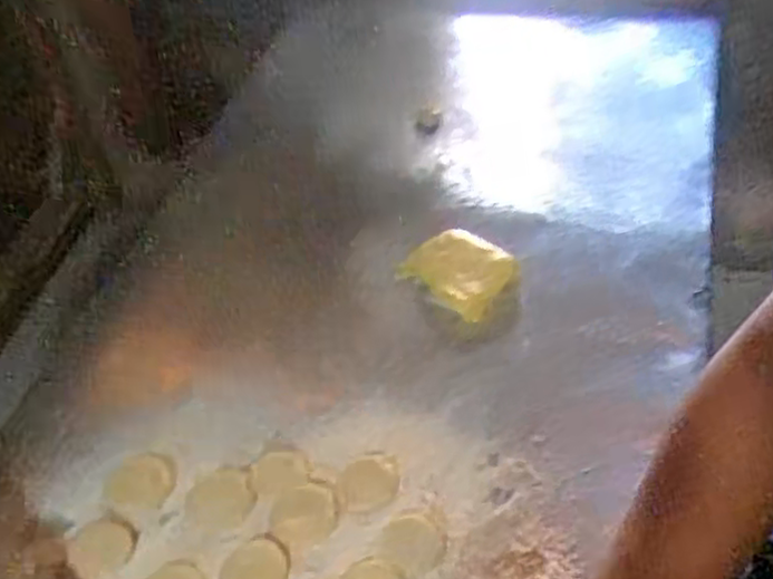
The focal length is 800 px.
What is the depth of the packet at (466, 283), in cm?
85.1
